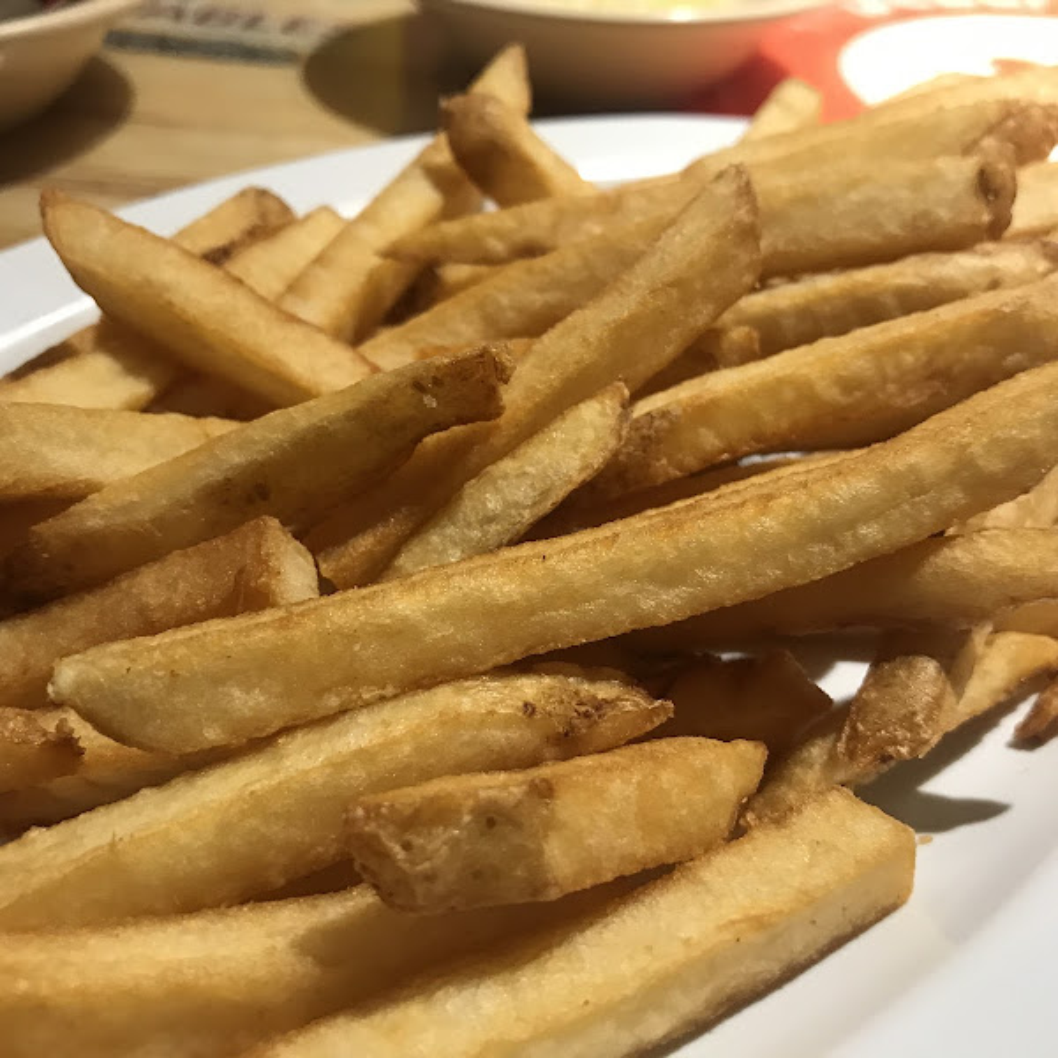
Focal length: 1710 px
Work out whether point (244,350) or point (466,119) is the more distant one. Reply in plain English. Answer: Of point (244,350) and point (466,119), the camera is farther from point (466,119).
Out of the long thin fry at (570,371) and point (170,843), which is closer in? Reply in plain English. Answer: The nearer to the camera, of the long thin fry at (570,371) and point (170,843), is point (170,843).
How much distance separates the camera from the french fry at (783,186)? Reply in plain English. Answer: The scene depth at the french fry at (783,186) is 234mm.
Please determine how far apart point (170,843) and the french fry at (783,186) are. Reply in plain English. Answer: The real-world distance between point (170,843) and the french fry at (783,186) is approximately 121mm.
Need depth of point (723,408) from the camera. Reply in plain English. Answer: The depth of point (723,408) is 211mm.
